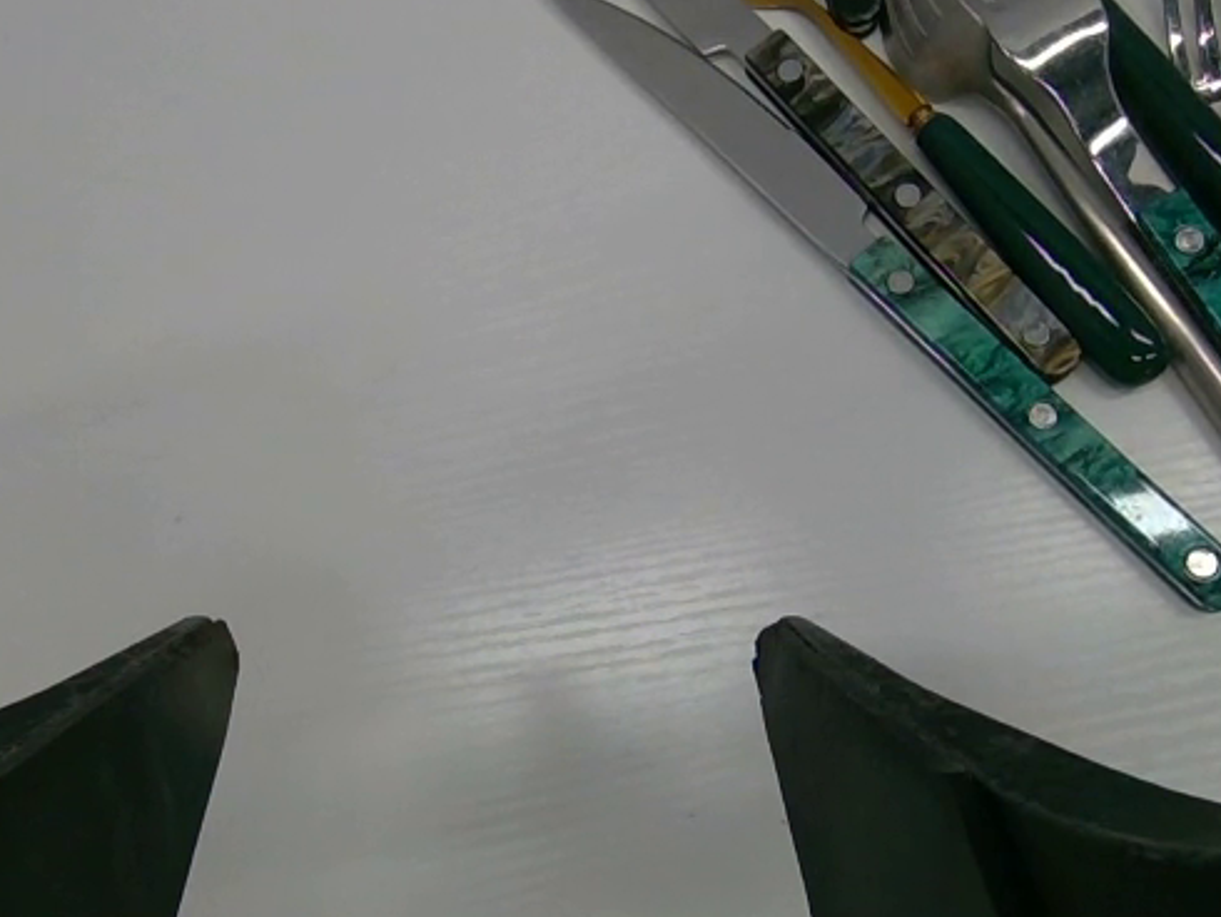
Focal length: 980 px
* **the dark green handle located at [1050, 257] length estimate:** 8.1 cm
